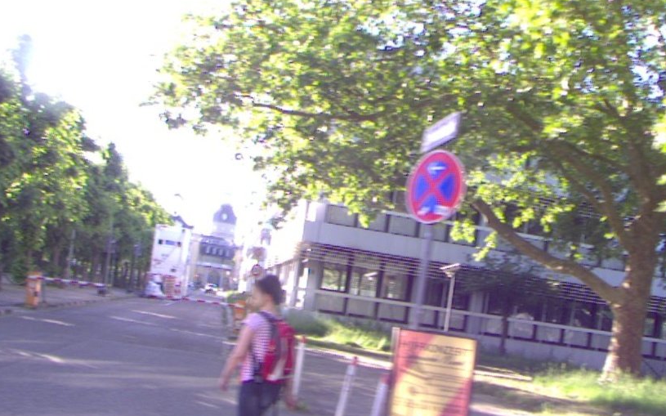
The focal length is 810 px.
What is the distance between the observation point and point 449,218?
6556 mm

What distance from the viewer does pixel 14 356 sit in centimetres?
1285

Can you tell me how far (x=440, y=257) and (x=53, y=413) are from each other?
91.0 feet

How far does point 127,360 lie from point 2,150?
1454 centimetres

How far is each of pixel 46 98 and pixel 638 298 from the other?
26.0 meters

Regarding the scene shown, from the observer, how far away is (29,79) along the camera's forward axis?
3458 cm

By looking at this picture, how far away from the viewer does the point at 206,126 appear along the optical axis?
60.7ft

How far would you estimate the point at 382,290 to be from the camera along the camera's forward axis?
1360 inches

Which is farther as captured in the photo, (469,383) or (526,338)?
(526,338)

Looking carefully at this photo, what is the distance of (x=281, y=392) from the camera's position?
5.68 metres

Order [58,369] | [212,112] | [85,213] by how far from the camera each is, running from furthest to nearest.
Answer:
1. [85,213]
2. [212,112]
3. [58,369]

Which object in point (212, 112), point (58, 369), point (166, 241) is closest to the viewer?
point (58, 369)

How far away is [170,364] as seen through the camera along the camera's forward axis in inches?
583

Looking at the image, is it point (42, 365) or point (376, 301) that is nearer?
point (42, 365)

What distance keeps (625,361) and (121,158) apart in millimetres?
48020

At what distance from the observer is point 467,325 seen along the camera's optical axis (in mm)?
35563

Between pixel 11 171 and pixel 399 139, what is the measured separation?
14294 mm

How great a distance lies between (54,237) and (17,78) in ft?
66.9

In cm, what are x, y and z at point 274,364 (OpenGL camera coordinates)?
(-40, -106, -560)

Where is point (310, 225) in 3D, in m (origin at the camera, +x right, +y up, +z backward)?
(-0.88, -0.77, -34.29)

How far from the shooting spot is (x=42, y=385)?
10147 mm

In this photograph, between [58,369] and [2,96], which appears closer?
[58,369]

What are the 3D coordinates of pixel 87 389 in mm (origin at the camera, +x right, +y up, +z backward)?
(-3095, -2232, -10312)
